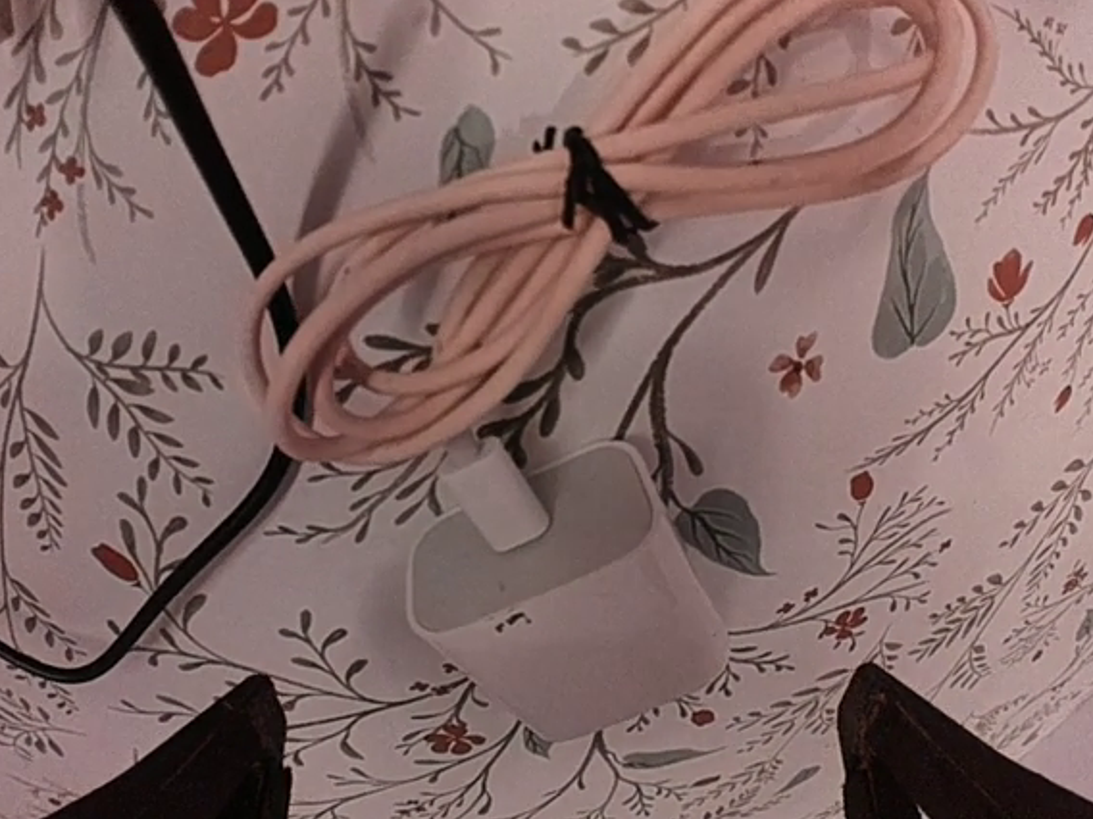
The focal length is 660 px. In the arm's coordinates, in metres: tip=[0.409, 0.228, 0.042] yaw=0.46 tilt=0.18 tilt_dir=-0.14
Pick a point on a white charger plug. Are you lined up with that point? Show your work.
White charger plug: pixel (560, 593)
Spot straight below the gripper: (555, 688)
Offset right in the image ~ 0.001 m
Offset up in the image ~ 0.023 m
Image right, in the arm's axes = (cos(yaw), sin(yaw)) = (cos(0.46), sin(0.46)) = (0.896, 0.444)
Image up, in the arm's axes = (-sin(yaw), cos(yaw)) = (-0.444, 0.896)
Move = offset right * image right + offset up * image up = 0.001 * (0.896, 0.444) + 0.023 * (-0.444, 0.896) = (-0.009, 0.021) m
Goal = tip + move = (0.409, 0.228) + (-0.009, 0.021) = (0.400, 0.249) m
Length of the move = sqrt((-0.009)**2 + 0.021**2) = 0.023 m
Lined up (within 0.02 m)? 0.023 >= 0.02, so no
